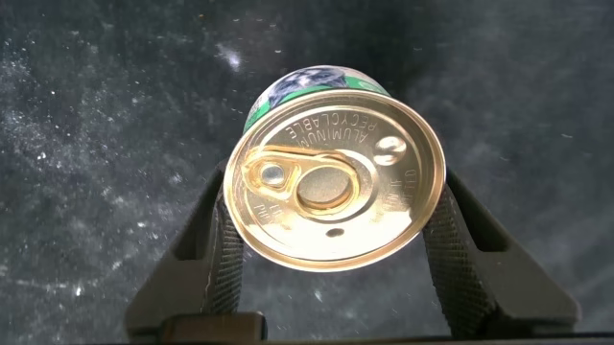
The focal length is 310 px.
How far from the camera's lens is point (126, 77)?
10.5 centimetres

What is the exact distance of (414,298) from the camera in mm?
185

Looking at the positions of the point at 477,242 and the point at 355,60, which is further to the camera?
the point at 355,60

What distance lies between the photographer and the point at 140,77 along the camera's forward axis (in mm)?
106

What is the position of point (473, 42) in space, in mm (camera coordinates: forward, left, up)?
(131, -73, 55)

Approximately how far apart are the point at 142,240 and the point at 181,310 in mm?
71

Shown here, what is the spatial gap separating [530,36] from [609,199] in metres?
0.133

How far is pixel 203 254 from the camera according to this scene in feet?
0.276

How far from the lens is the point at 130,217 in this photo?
0.124 m

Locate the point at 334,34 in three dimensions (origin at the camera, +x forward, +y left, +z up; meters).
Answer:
(0.116, -0.013, 0.052)

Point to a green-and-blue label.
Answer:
(320, 80)

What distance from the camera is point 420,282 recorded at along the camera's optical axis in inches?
7.10

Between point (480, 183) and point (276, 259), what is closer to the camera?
point (276, 259)

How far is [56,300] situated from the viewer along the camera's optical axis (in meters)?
0.130

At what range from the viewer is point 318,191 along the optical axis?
9.6 centimetres

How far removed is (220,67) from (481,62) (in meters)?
0.111

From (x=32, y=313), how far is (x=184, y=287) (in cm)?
10.6

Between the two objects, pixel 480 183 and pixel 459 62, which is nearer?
pixel 459 62
